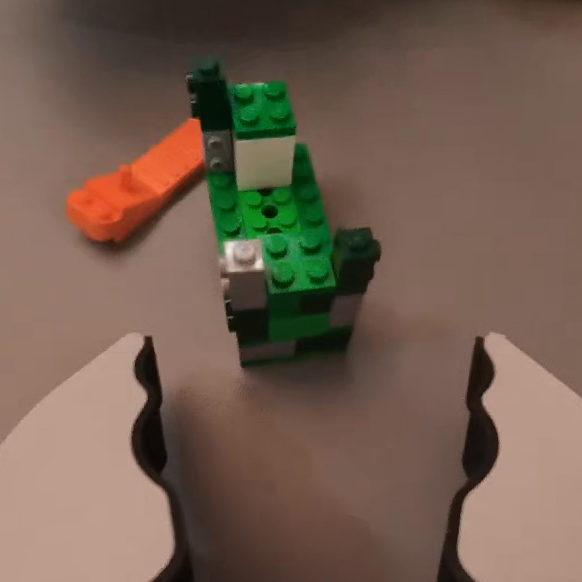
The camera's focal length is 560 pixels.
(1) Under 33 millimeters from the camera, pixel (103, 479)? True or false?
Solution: false
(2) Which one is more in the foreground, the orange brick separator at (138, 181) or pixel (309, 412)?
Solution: pixel (309, 412)
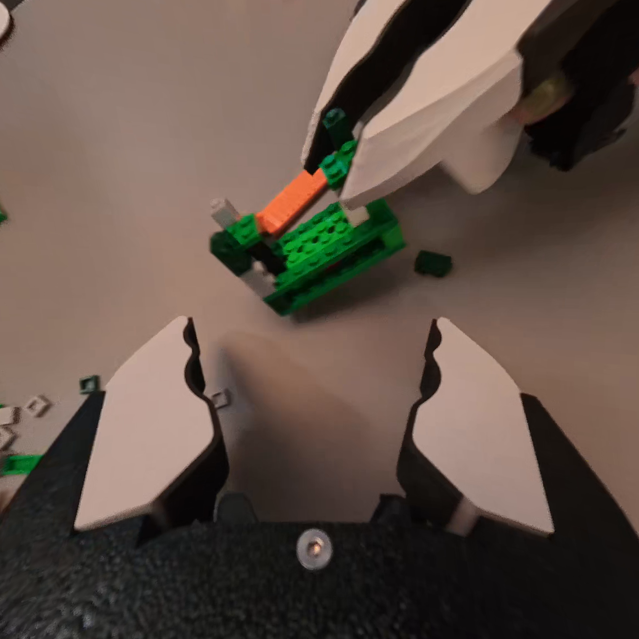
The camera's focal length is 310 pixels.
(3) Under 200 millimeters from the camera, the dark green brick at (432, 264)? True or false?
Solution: true
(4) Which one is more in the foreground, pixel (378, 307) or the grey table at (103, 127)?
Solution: pixel (378, 307)
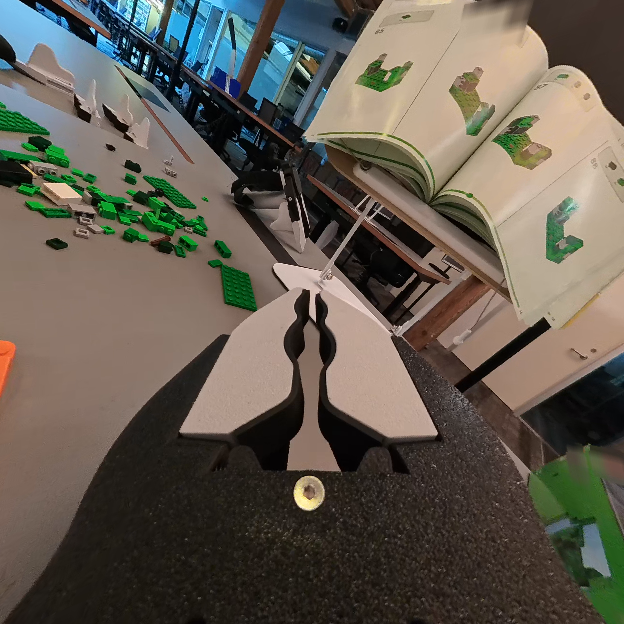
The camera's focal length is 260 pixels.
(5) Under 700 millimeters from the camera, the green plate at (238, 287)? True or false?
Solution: true
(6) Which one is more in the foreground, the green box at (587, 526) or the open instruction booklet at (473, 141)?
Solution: green box
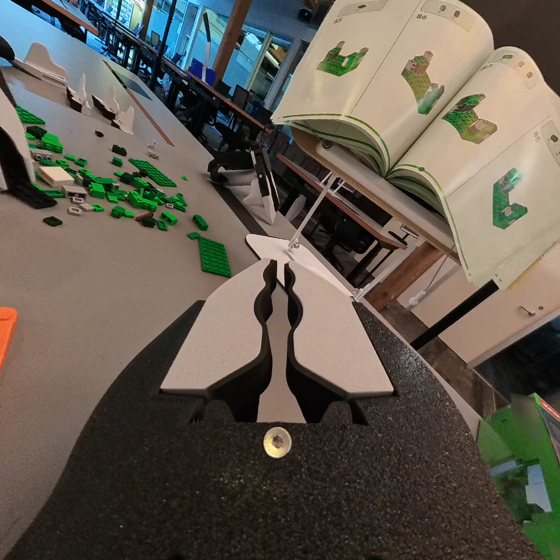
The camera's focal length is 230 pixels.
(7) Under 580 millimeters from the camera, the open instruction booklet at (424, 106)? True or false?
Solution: true
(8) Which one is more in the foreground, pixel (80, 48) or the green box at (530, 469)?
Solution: green box at (530, 469)
